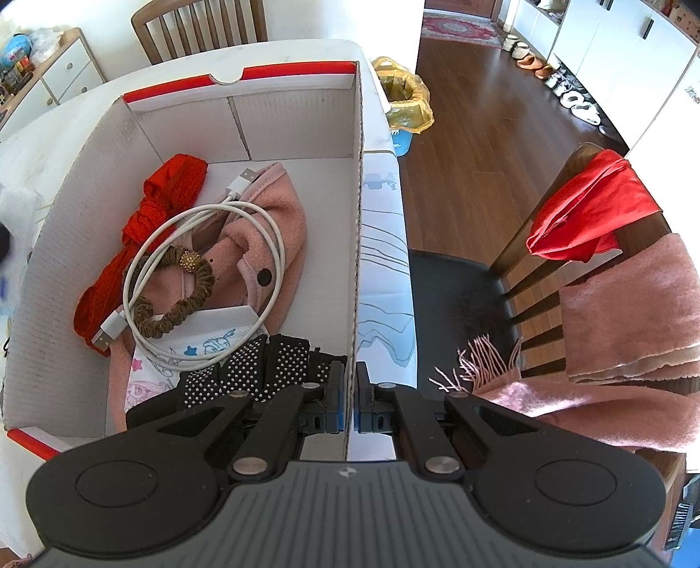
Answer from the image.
**Could you estimate how far the brown scrunchie located at <175, 297> is from the camera?**
18.7 cm.

**What's the camera depth reading for pixel <437, 292>?**
55.1 cm.

**how far is it the brown scrunchie located at <175, 297> to pixel <180, 372>**
4.7 cm.

